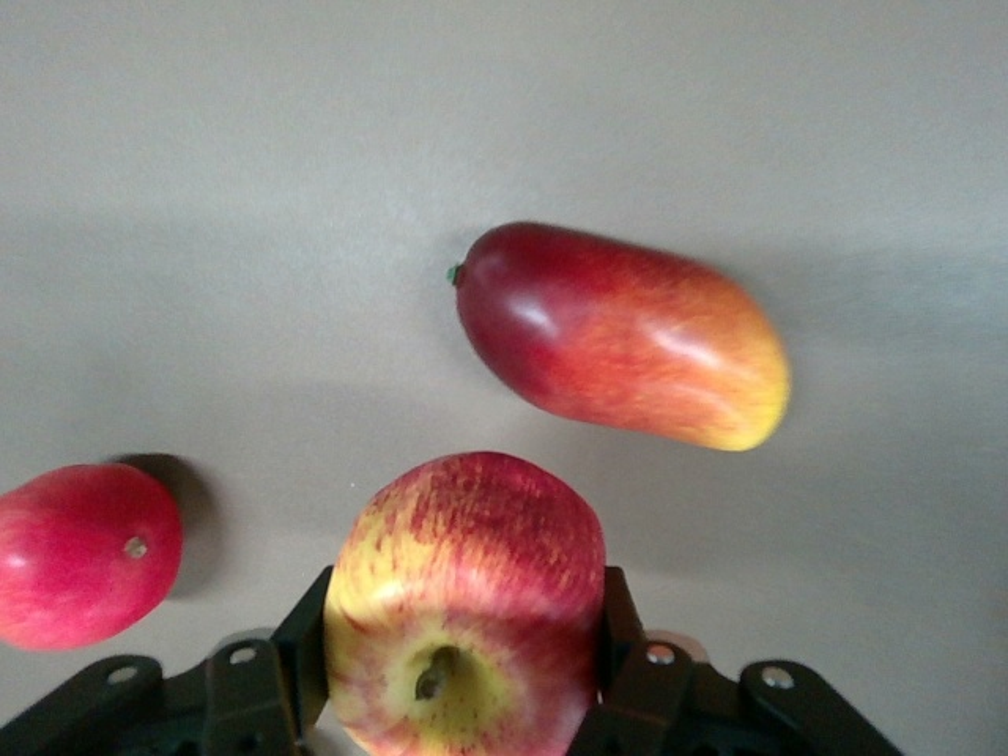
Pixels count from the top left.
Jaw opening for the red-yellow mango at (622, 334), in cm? 6.1 cm.
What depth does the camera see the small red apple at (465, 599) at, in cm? 11.7 cm.
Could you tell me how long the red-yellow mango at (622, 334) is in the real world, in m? 0.117 m.
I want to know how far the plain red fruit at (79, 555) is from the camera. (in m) 0.234 m.
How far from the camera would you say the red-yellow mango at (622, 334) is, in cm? 19.2 cm.
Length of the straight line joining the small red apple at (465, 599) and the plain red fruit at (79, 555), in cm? 19.8 cm.
